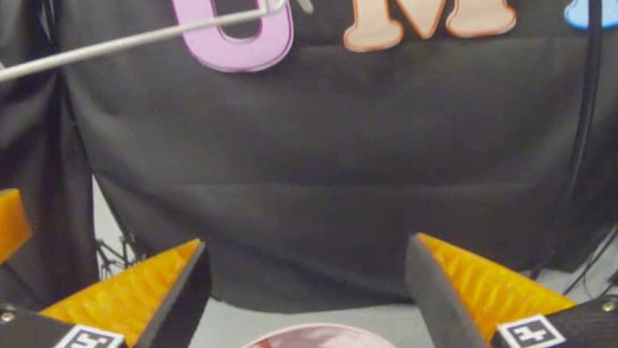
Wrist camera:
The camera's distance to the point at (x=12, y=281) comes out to seventy-seven centimetres.
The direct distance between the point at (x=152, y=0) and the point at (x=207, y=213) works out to sixty-two centimetres.
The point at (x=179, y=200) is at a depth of ninety-seven centimetres.
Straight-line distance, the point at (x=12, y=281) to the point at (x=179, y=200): fifty-nine centimetres.
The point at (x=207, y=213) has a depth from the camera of ninety-eight centimetres.
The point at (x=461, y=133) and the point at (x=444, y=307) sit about seventy-three centimetres from each other.
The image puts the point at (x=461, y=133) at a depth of seventy-seven centimetres.
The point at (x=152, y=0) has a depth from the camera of seventy centimetres.
